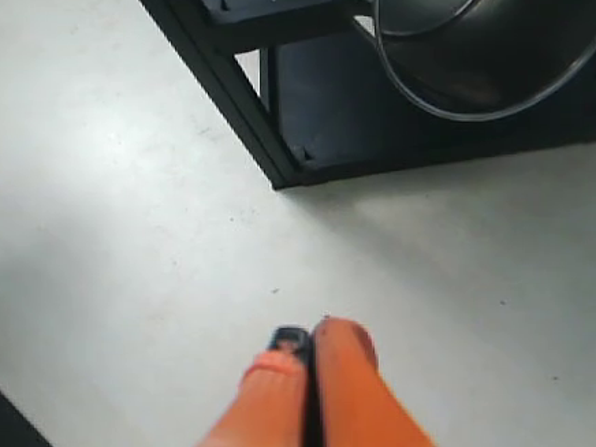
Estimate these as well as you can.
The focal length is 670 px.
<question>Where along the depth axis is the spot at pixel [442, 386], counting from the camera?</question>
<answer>39.9 centimeters</answer>
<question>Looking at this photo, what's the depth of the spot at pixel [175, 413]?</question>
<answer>43.8 centimeters</answer>
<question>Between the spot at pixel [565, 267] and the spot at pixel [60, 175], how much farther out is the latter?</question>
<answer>13.2 centimeters</answer>
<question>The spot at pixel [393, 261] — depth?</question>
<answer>43.6 centimeters</answer>
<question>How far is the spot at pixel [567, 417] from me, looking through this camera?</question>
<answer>37.5 centimeters</answer>
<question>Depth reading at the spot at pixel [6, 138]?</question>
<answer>56.7 centimeters</answer>
